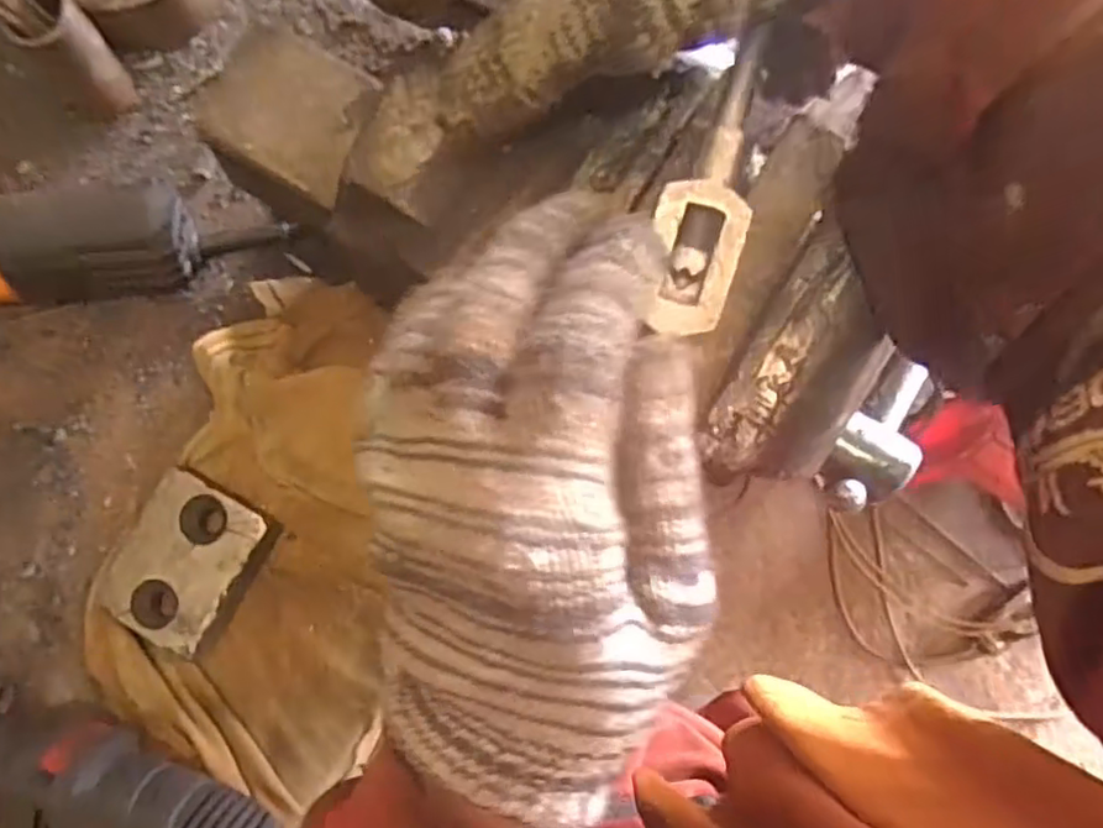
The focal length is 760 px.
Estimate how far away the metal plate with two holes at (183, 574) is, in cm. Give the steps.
Endpoints: (223, 491), (132, 633)
Actual size ≈ 10.8 cm
Apparent size = √((223 - 132)² + (633 - 491)²) = 169 px
Depth = focal length · actual size / apparent size = 760 · 10.8 / 169 = 48.6 cm
